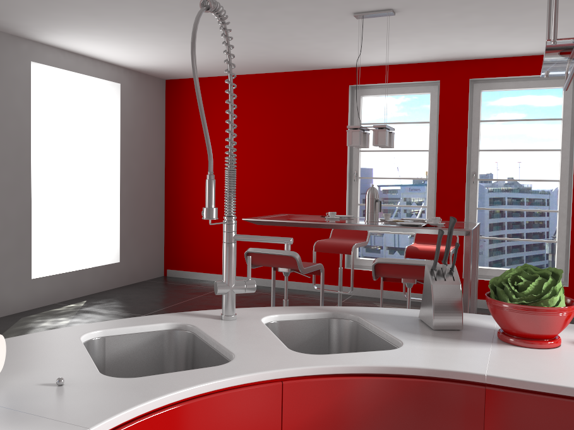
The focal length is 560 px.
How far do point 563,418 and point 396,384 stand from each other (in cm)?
35

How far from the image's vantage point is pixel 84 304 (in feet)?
18.7

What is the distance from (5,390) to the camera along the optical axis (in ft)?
3.59

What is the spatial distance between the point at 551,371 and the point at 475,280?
3.23 meters

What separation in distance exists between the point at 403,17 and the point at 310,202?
8.87ft

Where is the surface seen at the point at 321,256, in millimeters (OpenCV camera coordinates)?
(408, 493, 6594)

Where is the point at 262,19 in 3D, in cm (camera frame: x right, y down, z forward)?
(-20, -158, 451)

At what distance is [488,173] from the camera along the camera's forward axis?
596 cm

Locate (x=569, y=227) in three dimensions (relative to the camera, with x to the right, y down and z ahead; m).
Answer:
(2.84, 0.12, 5.70)

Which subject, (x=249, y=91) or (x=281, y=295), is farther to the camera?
(x=249, y=91)

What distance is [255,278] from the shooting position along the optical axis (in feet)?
22.7

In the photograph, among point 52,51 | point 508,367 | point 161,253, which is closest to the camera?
point 508,367

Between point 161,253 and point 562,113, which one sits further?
point 161,253

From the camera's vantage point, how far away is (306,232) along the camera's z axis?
665cm

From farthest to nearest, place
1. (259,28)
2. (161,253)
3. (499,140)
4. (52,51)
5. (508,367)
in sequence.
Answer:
(161,253), (499,140), (52,51), (259,28), (508,367)

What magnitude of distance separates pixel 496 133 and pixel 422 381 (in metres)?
5.14

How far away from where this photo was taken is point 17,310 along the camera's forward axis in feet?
17.3

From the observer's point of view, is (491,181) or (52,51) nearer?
(52,51)

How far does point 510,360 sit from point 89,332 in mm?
1086

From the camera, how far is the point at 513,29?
15.4 feet

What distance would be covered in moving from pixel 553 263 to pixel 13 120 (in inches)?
215

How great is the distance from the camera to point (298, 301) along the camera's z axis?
6052 millimetres

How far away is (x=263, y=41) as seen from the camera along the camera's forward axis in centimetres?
523
